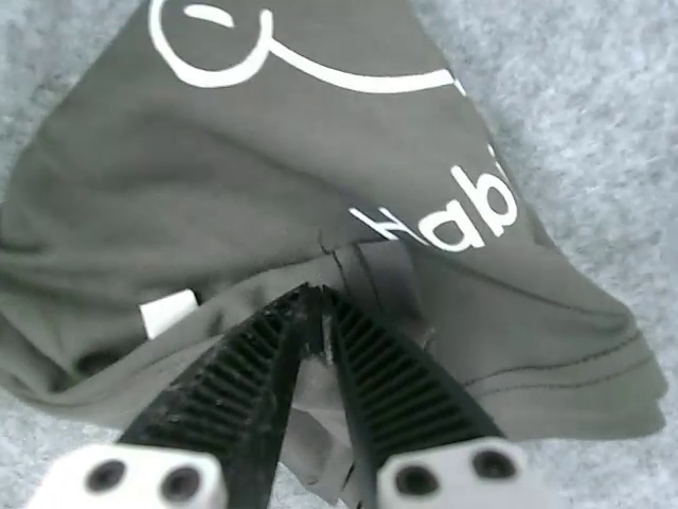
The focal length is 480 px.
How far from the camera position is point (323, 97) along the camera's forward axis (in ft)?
0.368

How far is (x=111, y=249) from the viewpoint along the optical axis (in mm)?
141

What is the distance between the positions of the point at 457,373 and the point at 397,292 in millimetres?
35

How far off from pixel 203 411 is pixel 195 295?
0.204 feet

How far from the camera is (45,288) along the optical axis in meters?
0.145

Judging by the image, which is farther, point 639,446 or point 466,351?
point 639,446

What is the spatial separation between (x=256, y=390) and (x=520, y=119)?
0.333 feet

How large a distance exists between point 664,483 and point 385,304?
16.1 centimetres

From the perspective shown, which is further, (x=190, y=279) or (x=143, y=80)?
(x=190, y=279)

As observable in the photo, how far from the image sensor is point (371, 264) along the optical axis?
140 mm

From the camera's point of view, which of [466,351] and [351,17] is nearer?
[351,17]

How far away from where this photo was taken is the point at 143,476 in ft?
0.240

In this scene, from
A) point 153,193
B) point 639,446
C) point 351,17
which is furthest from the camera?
point 639,446

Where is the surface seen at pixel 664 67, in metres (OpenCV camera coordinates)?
(0.088, -0.048, 0.127)

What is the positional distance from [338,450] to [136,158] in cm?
11.9

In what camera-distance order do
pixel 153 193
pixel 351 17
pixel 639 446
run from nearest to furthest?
pixel 351 17, pixel 153 193, pixel 639 446

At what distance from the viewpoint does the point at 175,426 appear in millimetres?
86

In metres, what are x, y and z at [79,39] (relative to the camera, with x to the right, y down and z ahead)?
(-0.071, -0.058, 0.135)

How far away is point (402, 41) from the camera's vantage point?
11.0cm

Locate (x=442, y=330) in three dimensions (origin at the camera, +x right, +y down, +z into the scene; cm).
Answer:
(3.4, 2.6, 14.9)

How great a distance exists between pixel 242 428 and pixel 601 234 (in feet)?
0.405

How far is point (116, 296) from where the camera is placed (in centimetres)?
14.6

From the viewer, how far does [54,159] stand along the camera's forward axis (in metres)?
0.132
